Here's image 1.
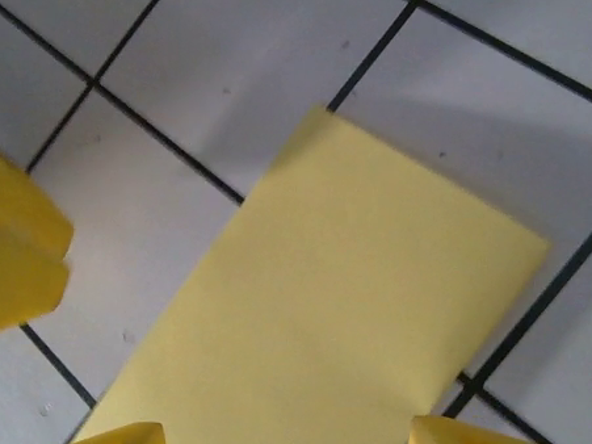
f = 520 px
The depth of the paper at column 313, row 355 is 182 millimetres.
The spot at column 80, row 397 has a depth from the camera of 201 millimetres.
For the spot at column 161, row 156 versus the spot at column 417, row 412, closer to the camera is the spot at column 417, row 412.
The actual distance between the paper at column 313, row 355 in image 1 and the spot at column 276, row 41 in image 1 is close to 124 millimetres.
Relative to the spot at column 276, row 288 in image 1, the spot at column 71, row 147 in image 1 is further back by 38 millimetres.
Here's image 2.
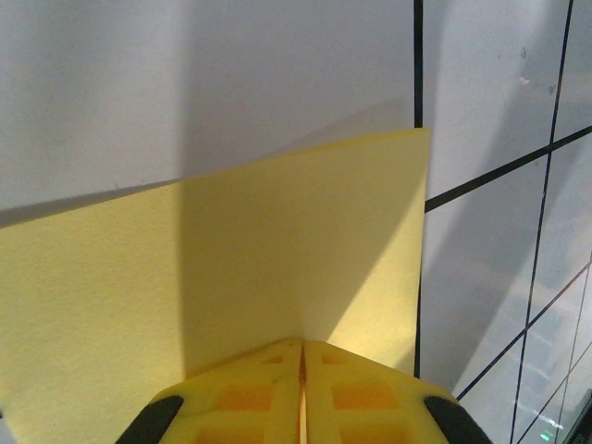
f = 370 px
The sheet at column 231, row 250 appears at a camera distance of 74 millimetres.
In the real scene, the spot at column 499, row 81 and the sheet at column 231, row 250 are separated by 112 millimetres, point to point.
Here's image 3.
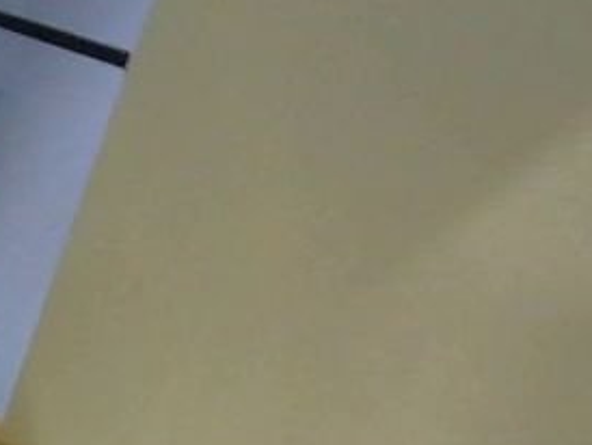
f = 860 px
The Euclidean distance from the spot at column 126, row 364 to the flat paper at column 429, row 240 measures 74 millimetres.
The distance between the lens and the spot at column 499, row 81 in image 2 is 125 millimetres.
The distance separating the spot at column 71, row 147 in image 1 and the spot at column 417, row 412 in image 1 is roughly 180 millimetres.
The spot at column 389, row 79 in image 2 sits 92 millimetres from the camera.
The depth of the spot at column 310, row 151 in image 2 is 81 millimetres.
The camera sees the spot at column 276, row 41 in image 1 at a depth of 213 millimetres.
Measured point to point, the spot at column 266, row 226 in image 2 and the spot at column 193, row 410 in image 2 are 36 millimetres apart.
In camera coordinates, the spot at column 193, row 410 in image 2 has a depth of 61 millimetres.
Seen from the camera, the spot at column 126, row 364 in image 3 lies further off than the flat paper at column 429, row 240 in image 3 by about 39 millimetres.
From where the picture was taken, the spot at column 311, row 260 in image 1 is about 189 millimetres away.
